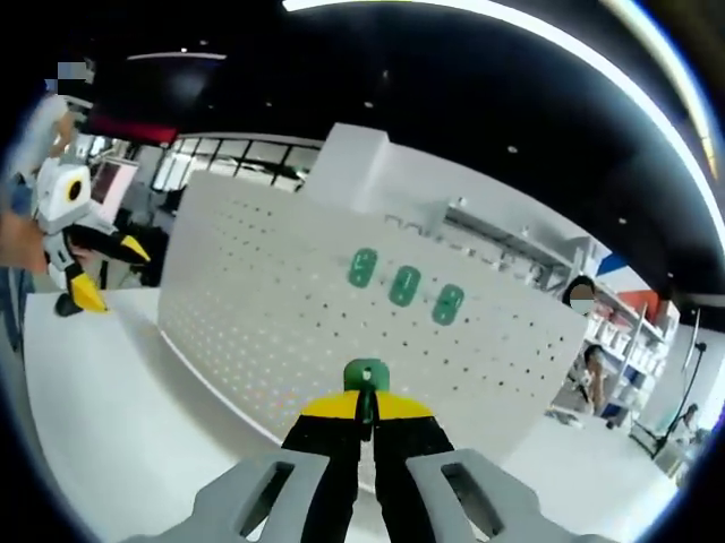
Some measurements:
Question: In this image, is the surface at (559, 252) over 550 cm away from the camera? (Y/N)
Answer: N

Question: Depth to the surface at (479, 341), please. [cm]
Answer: Approximately 23.9 cm

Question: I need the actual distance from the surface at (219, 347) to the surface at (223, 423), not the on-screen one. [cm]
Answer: Approximately 13.0 cm

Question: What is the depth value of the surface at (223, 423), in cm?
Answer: Approximately 28.6 cm

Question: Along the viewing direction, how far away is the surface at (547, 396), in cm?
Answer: Approximately 21.4 cm

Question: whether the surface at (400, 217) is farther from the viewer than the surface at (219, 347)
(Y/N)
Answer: Y

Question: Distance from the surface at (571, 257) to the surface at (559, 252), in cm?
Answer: Approximately 26.2 cm

